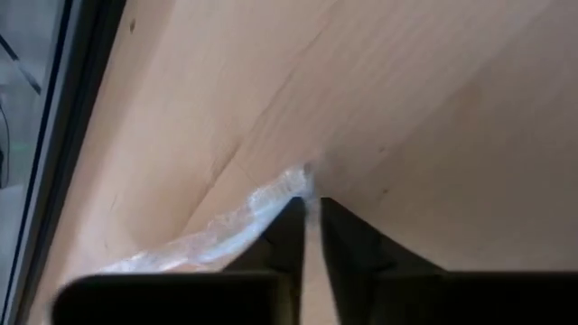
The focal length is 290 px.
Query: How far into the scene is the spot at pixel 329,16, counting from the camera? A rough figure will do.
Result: 10 cm
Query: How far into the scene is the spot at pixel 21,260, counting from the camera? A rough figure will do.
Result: 27 cm
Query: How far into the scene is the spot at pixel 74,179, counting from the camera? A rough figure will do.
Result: 21 cm
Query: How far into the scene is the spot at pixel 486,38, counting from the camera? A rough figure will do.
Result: 8 cm
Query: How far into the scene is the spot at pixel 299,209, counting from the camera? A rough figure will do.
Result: 9 cm
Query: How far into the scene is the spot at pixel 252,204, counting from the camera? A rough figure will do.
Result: 13 cm
